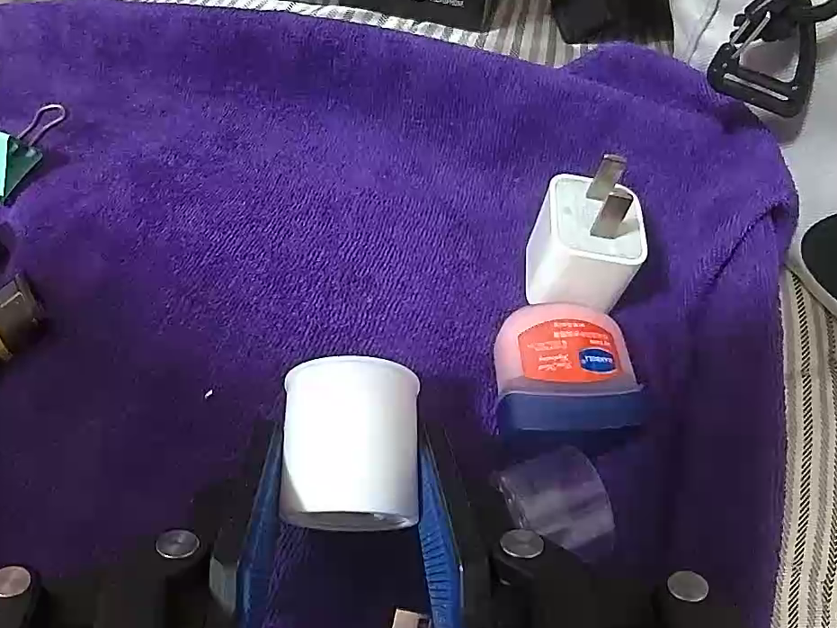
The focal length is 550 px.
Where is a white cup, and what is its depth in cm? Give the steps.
Pixel: (350, 418)
Endpoints: (283, 443), (416, 443)
Span in the image = 416 - 283 = 133 px
True span ≈ 2.6 cm
Distance from the camera = focal length × true span / span in the image = 550 × 2.6 / 133 = 10.8 cm
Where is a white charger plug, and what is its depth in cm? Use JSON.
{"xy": [590, 240], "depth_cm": 12.5}
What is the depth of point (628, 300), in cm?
14.6
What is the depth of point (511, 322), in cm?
12.7
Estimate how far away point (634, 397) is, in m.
0.112
